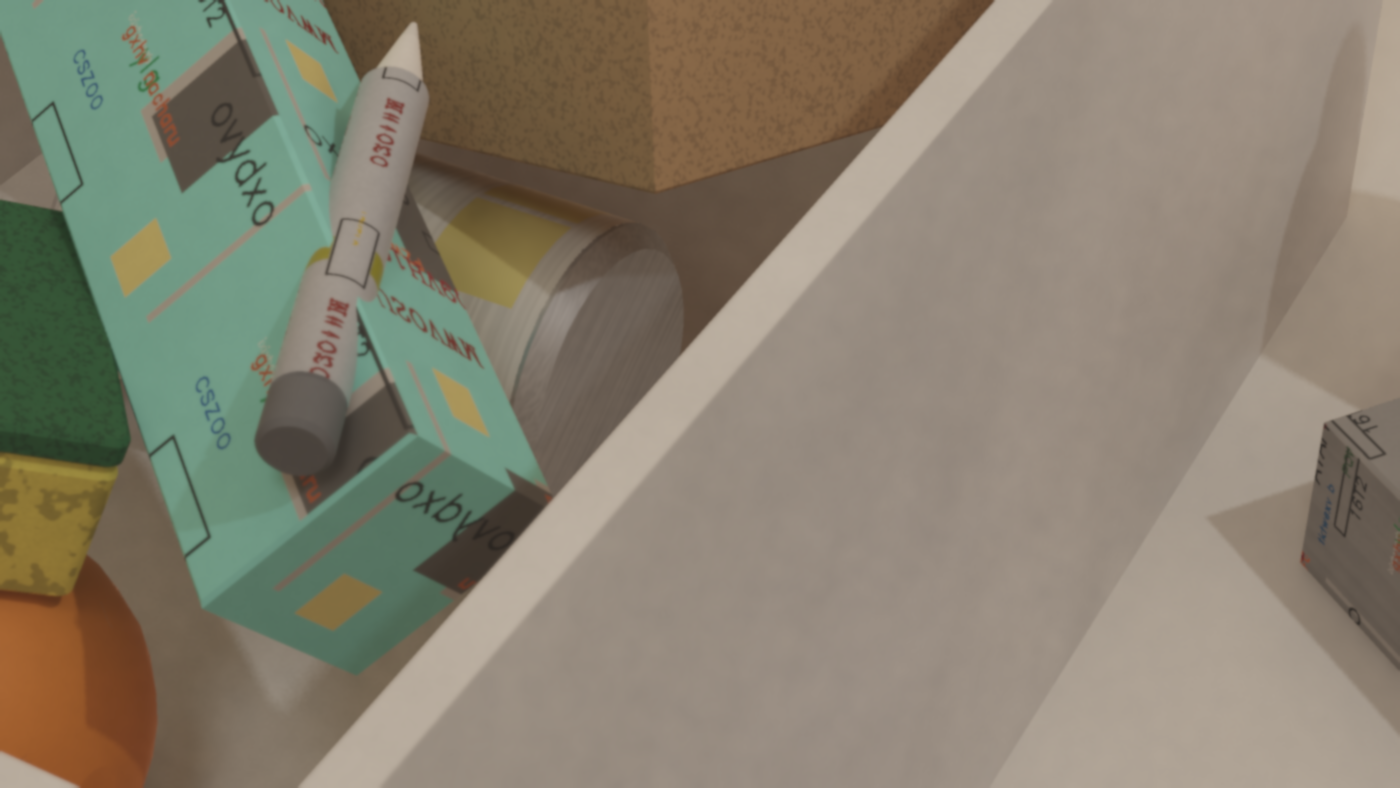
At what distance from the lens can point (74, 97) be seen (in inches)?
18.41

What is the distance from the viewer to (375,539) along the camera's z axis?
16.22 inches

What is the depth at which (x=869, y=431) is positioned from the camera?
378mm

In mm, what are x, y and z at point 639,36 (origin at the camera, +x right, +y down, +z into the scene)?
(-11, -63, 469)

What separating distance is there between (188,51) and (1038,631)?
0.187m

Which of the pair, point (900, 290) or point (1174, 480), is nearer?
point (900, 290)

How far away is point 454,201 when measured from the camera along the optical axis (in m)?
0.530

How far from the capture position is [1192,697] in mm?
517

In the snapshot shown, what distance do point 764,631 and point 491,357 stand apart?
0.517 ft

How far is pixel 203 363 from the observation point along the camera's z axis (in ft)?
1.398

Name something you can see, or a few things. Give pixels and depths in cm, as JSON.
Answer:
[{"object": "marker", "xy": [345, 267], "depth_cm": 41.7}]

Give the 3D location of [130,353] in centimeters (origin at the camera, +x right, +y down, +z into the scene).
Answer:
(-9.3, -0.7, 43.6)

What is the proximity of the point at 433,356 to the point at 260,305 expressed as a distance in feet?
0.094

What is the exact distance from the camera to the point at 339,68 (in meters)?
0.483

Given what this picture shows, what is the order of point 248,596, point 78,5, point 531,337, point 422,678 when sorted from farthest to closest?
point 531,337 > point 78,5 > point 248,596 > point 422,678

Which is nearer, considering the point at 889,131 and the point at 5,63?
the point at 889,131

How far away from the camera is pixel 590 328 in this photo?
0.519 metres

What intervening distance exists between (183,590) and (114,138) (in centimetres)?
11.8
